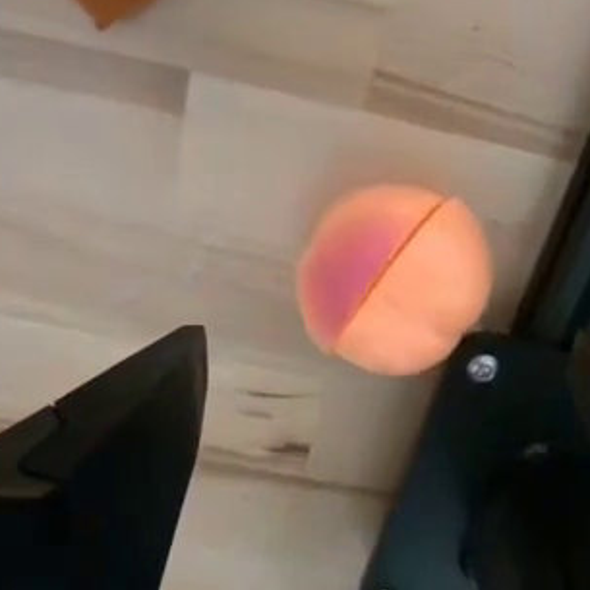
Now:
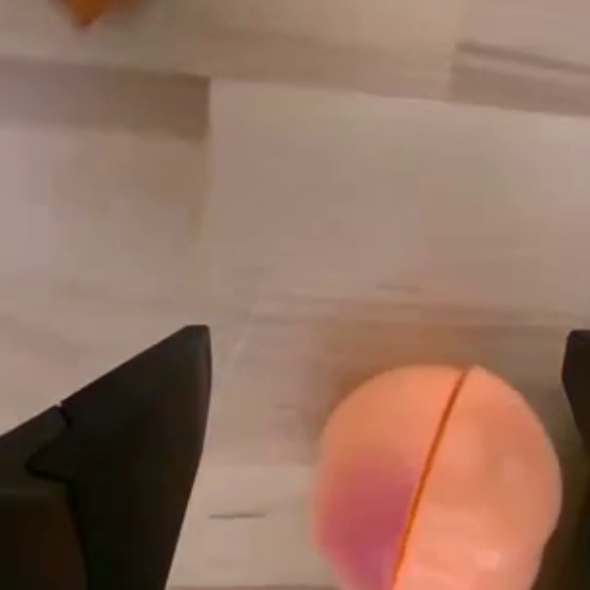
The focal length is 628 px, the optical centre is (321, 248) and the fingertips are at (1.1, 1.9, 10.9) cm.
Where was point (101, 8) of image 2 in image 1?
[117, 17]
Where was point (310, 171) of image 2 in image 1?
[258, 147]
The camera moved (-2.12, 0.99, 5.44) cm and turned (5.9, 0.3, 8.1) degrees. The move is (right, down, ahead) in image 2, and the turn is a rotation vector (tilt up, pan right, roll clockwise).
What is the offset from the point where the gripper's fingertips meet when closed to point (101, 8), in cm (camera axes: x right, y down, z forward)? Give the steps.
In image 1: (117, 17)
Lens distortion: small
Corrected for the turn = (117, 17) rotated by (-5.9, -0.3, -8.1) degrees = (94, 117)
Shift in y = 117 − 8 = 109 px
Pixels from centre = 117 − 248 = -131 px
Depth = (focal length × move down − pixels from centre × move ahead) ÷ shift = (628 × 0.99 − (-131) × 5.44) ÷ 109 = (621.72 − (-712.64)) ÷ 109 = 1334.36 ÷ 109 = 12.2 cm
Right of the camera = (x − centre x) × depth ÷ focal length = (101 − 321) × 12.2 ÷ 628 = -4.3 cm
Down from the camera = (y − centre y) × depth ÷ focal length = (8 − 248) × 12.2 ÷ 628 = -4.7 cm
Offset = (right, down, depth) − fingertips = (-4.3, -4.7, 12.2) − (1.1, 1.9, 10.9) = (-5.4, -6.6, 1.3) cm
If I closed now, would that point be between the fingertips? no
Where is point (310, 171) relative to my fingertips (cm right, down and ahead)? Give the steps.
In image 1: (258, 147)
Lens distortion: small
Corrected for the turn = (258, 147) rotated by (-5.9, -0.3, -8.1) degrees = (246, 222)
Shift in x = 246 − 310 = -64 px
Pixels from centre = 246 − 321 = -75 px
Depth = (focal length × move right − pixels from centre × move ahead) ÷ shift = (628 × (-2.12) − (-75) × 5.44) ÷ (-64) = (-1331.36 − (-408)) ÷ (-64) = -923.36 ÷ (-64) = 14.4 cm
Right of the camera = (x − centre x) × depth ÷ focal length = (310 − 321) × 14.4 ÷ 628 = -0.3 cm
Down from the camera = (y − centre y) × depth ÷ focal length = (171 − 248) × 14.4 ÷ 628 = -1.8 cm
Offset = (right, down, depth) − fingertips = (-0.3, -1.8, 14.4) − (1.1, 1.9, 10.9) = (-1.4, -3.7, 3.5) cm
If I closed now, would that point be between the fingertips? no
